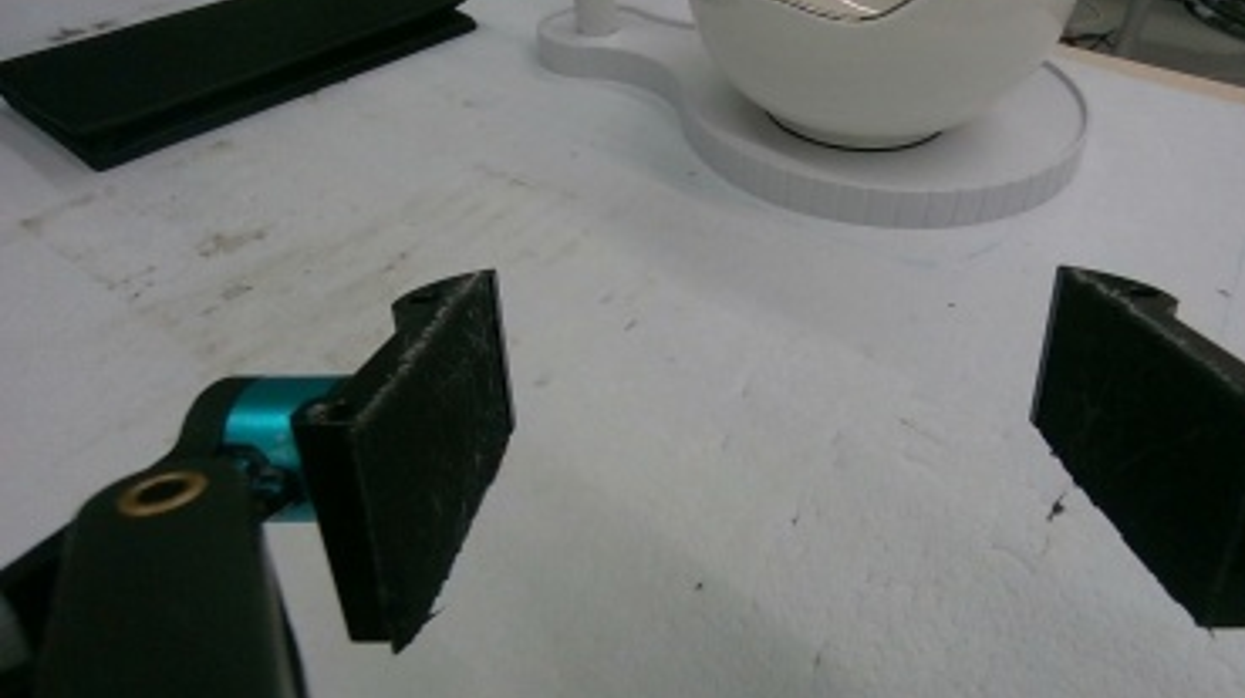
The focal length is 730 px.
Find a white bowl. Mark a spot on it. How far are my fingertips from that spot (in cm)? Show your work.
Where the fingertips would meet: at (771, 409), depth ≈ 11.2 cm
White bowl: at (885, 35), depth ≈ 21.3 cm
Forward = object depth - fingertip depth = 21.3 - 11.2 = 10.1 cm
Right of the fingertips ≈ 4.2 cm
Down from the fingertips ≈ -10.2 cm
Straight-line distance = √(forward² + right² + down²) = √(10.1² + 4.2² + (-10.2)²) = 15.0 cm
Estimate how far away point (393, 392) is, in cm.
7.9
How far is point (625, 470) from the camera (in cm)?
18.0
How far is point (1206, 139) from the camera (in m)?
0.305
